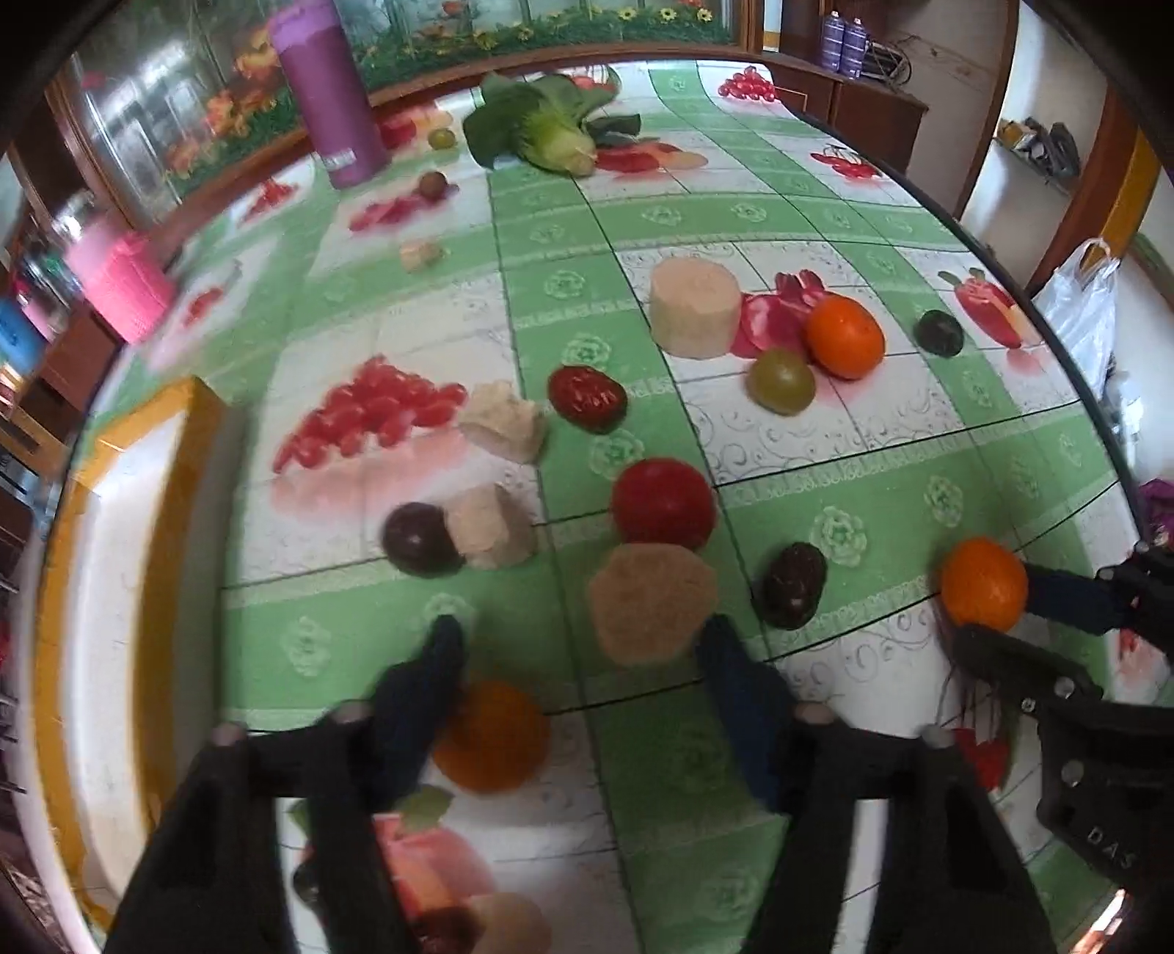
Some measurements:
In the photo, the purple bottle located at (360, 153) appears, relative to the pale round chunk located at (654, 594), more to the left.
the depth move for the pale round chunk to reach the purple bottle, relative to the camera, is farther
Vertical direction in the photo, the pale round chunk to the purple bottle: up.
The photo shows the purple bottle, relative to the red tomato located at (662, 501), on the left.
The vertical direction in the picture that takes the purple bottle to the red tomato located at (662, 501) is down.
